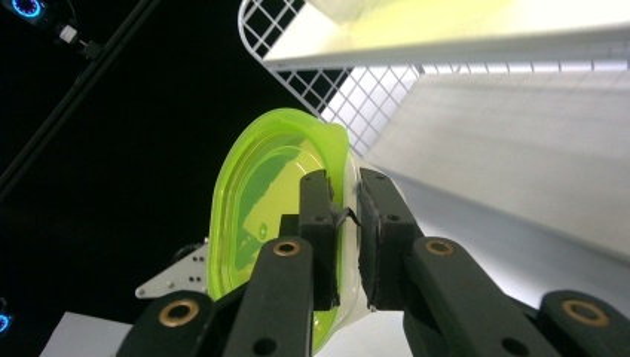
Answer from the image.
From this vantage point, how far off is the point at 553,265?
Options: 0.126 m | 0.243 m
0.243 m
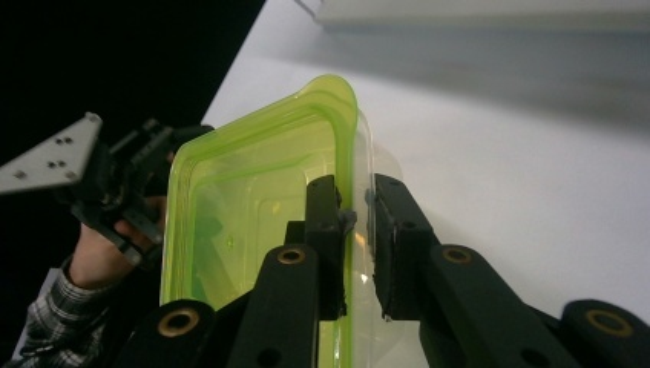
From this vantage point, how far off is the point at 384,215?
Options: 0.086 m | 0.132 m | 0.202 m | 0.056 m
0.086 m
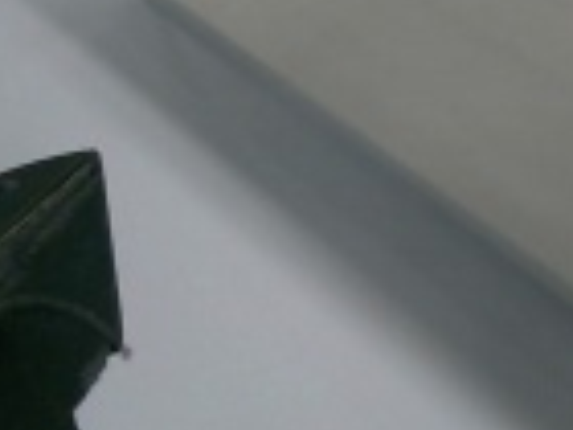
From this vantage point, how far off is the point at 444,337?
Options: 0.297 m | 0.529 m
0.297 m
